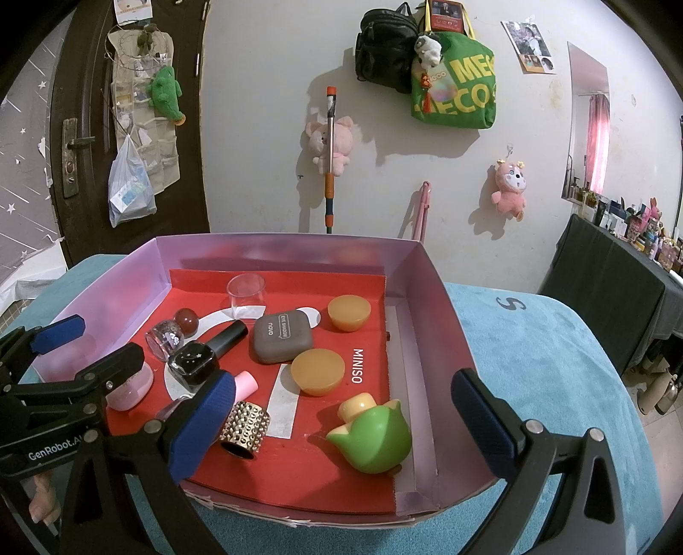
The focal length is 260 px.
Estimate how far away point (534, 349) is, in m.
0.21
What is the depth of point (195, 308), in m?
0.25
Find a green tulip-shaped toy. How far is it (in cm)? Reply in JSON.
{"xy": [373, 440], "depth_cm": 11.8}
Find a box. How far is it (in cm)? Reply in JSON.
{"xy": [444, 471], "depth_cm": 11.7}
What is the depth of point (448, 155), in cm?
89.3
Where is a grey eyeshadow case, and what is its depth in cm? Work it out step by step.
Position in the image: (283, 336)
Edge pixels: (252, 342), (311, 332)
Apparent span = sqrt((311 - 252)^2 + (342 - 332)^2) = 60 px
Real span ≈ 4.8 cm
Distance = focal length * real span / apparent span = 260 * 4.8 / 60 = 20.8 cm
